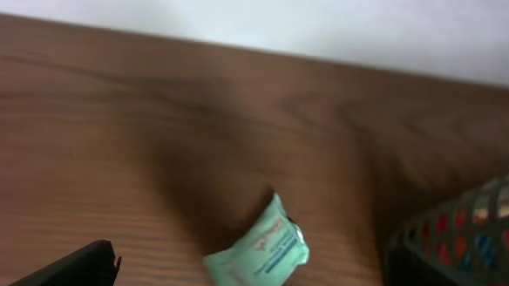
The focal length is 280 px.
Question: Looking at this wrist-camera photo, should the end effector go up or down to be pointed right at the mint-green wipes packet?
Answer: Down from the camera's view.

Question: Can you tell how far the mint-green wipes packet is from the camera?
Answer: 29.0cm or so.

